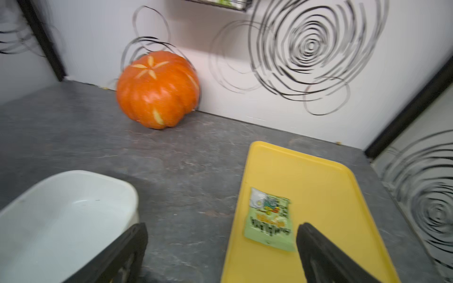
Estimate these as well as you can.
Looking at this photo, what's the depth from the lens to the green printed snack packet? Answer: ~30.7 centimeters
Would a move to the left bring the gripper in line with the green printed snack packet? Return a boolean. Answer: False
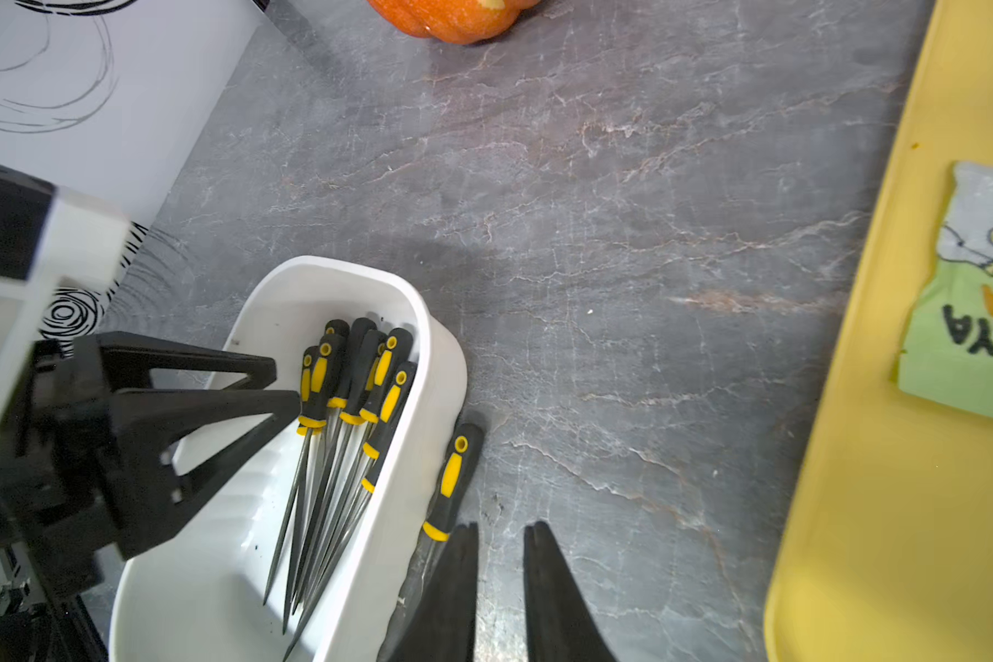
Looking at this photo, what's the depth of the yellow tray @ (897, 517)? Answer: ~14.2 centimeters
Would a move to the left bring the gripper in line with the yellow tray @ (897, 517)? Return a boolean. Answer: False
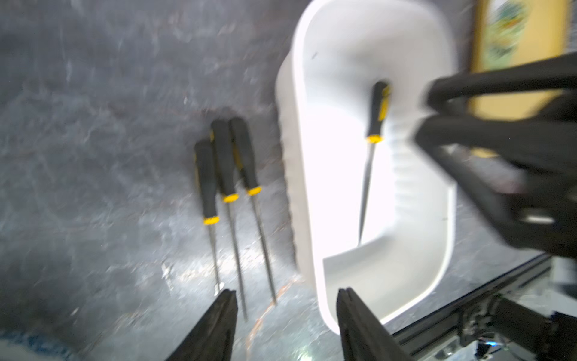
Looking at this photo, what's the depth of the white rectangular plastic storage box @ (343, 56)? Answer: ~20.2 centimeters
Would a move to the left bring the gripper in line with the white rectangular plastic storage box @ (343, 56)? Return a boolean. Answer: False
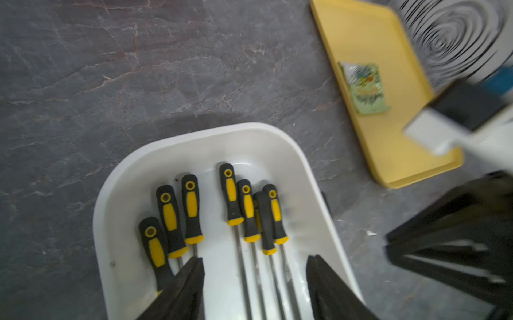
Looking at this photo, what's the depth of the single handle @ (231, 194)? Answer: ~18.7 centimeters
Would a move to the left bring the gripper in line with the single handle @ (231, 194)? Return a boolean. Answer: True
